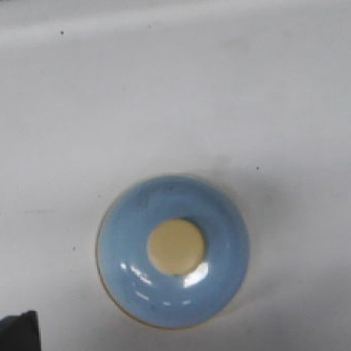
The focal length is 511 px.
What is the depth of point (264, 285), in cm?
22.8
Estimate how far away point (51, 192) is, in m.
0.223
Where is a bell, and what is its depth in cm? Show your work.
Pixel: (174, 251)
Opposite edges: (173, 175), (173, 328)
Size in pixels = 328 - 175 = 153 px
True size ≈ 6.0 cm
Depth = focal length · true size / size in pixels = 511 · 6.0 / 153 = 20.0 cm
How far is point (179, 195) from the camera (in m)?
0.193
